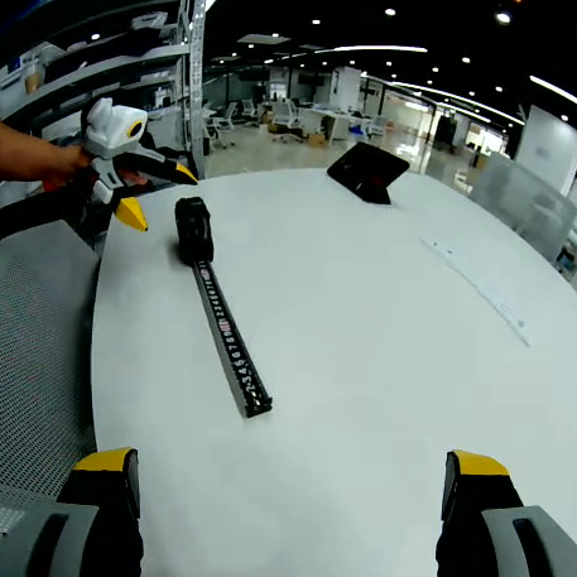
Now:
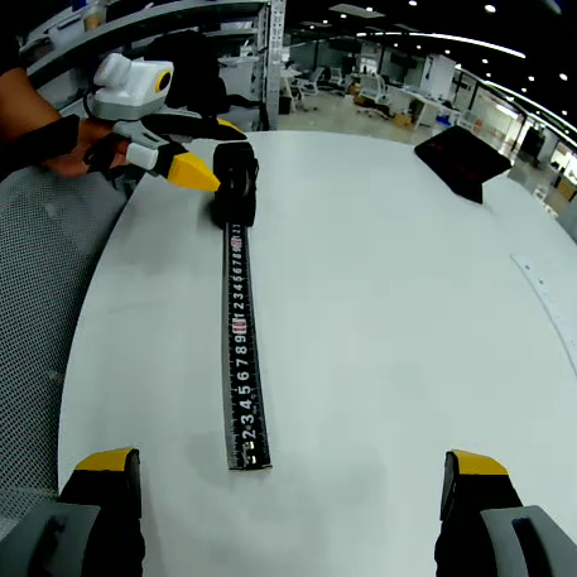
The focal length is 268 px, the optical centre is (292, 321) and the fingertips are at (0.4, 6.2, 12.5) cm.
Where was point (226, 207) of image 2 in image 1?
[190, 249]
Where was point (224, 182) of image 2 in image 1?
[187, 230]
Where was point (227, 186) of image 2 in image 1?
[192, 233]
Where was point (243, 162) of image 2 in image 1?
[198, 213]
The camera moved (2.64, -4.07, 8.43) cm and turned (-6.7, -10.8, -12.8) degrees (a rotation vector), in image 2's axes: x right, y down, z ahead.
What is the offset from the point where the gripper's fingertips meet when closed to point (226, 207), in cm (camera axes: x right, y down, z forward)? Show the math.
Match in image 1: (190, 249)
Lens distortion: noticeable, but triangulation still works here
Corrected for the turn = (190, 249) rotated by (6.7, 10.8, 12.8) degrees = (263, 203)
Shift in x = 263 − 226 = 37 px
Pixels from centre = 263 − 292 = -29 px
Depth = (focal length × move right − pixels from centre × move ahead) ÷ shift = (268 × 2.64 − (-29) × 8.43) ÷ 37 = (707.52 − (-244.47)) ÷ 37 = 951.99 ÷ 37 = 25.7 cm
Right of the camera ≈ -6.9 cm
Down from the camera ≈ -11.9 cm
From the fingertips = (right, down, depth) − fingertips = (-6.9, -11.9, 25.7) − (0.4, 6.2, 12.5) = (-7.3, -18.1, 13.2) cm
Between the fingers? no
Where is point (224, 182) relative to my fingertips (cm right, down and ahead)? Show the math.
Match in image 1: (187, 230)
Lens distortion: noticeable, but triangulation still works here
Corrected for the turn = (187, 230) rotated by (6.7, 10.8, 12.8) degrees = (264, 183)
Shift in x = 264 − 224 = 40 px
Pixels from centre = 264 − 292 = -28 px
Depth = (focal length × move right − pixels from centre × move ahead) ÷ shift = (268 × 2.64 − (-28) × 8.43) ÷ 40 = (707.52 − (-236.04)) ÷ 40 = 943.56 ÷ 40 = 23.6 cm
Right of the camera ≈ -6.9 cm
Down from the camera ≈ -13.9 cm
From the fingertips = (right, down, depth) − fingertips = (-6.9, -13.9, 23.6) − (0.4, 6.2, 12.5) = (-7.3, -20.1, 11.1) cm
Between the fingers? no
